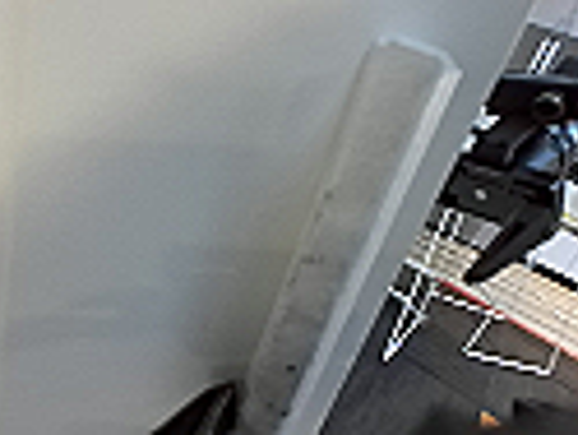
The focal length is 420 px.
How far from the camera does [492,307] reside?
2500mm

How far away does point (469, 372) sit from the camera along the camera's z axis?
1.91 m

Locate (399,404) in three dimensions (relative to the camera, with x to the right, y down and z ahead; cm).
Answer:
(42.7, 72.1, 156.9)

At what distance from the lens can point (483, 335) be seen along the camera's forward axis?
2.26m

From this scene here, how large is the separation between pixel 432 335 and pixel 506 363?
16.12 inches

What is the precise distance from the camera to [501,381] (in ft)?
6.35

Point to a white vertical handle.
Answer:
(358, 233)

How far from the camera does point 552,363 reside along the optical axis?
2.25 meters

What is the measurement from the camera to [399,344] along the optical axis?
6.289 feet

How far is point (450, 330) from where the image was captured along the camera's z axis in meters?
2.19

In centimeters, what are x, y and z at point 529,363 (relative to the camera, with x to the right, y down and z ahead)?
(128.0, 77.7, 216.5)

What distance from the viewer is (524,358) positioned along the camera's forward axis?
7.160 ft
